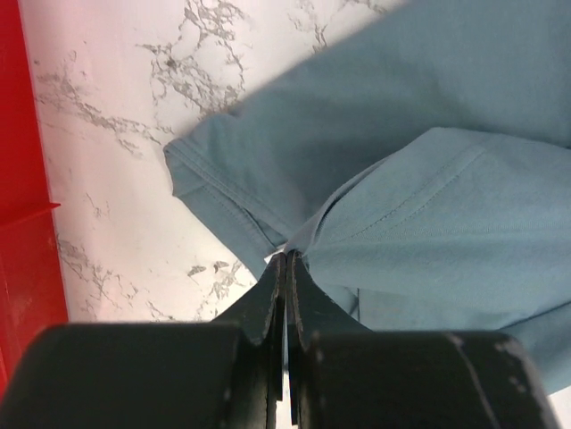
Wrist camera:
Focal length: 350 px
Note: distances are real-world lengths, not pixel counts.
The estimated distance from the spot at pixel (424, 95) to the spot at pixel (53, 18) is 229 millimetres.
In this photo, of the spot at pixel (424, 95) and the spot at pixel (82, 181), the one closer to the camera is the spot at pixel (424, 95).
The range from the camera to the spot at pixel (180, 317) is 270 millimetres.
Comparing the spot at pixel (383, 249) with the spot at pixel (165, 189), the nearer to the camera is the spot at pixel (383, 249).
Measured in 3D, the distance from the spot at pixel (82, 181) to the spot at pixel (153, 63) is 98 millimetres.
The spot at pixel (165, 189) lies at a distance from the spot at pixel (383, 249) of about 149 millimetres.
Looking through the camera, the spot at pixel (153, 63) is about 214 millimetres away.
